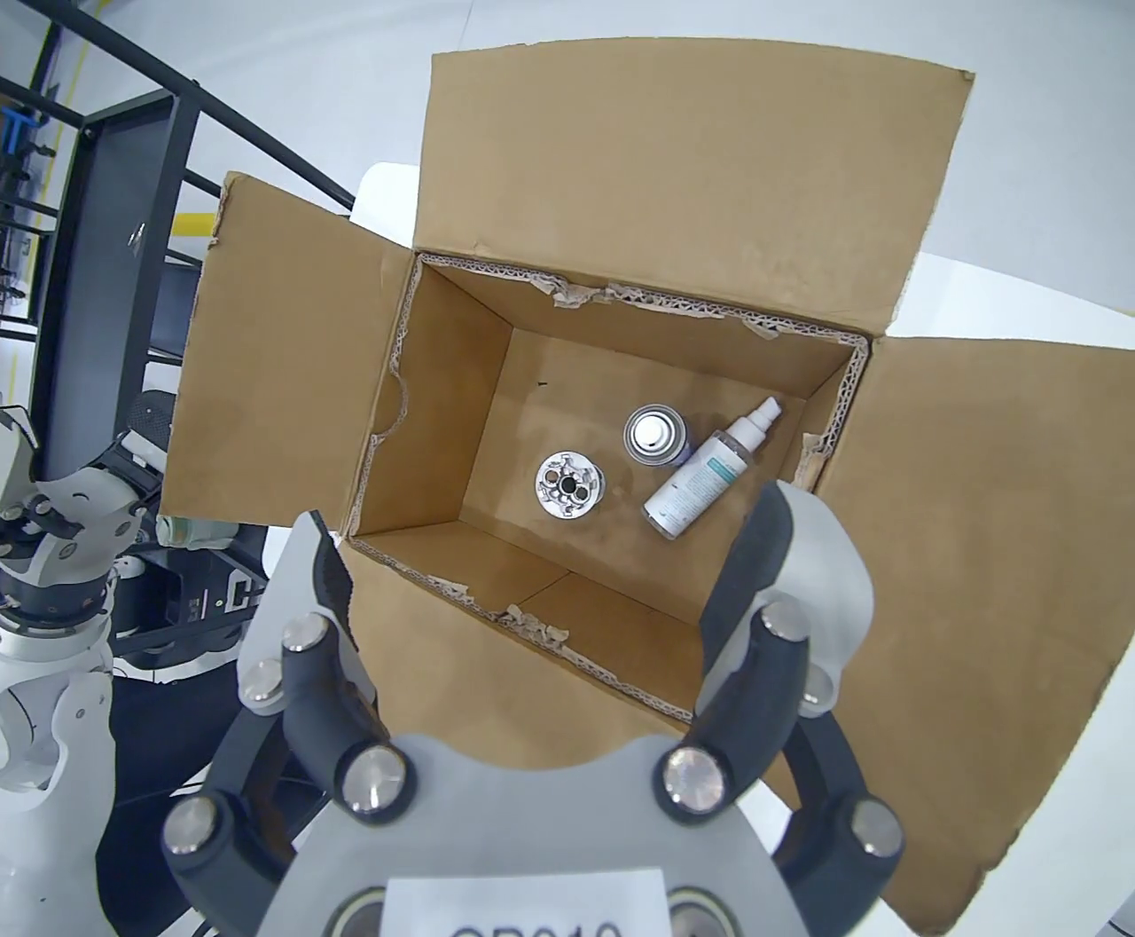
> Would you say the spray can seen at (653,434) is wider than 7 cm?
No.
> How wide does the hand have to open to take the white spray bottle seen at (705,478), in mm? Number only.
39
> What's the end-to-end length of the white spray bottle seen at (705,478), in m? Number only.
0.144
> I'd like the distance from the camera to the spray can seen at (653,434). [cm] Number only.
33.0
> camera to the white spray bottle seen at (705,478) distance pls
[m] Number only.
0.344
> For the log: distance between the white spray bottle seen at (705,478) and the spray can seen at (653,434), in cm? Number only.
5.9
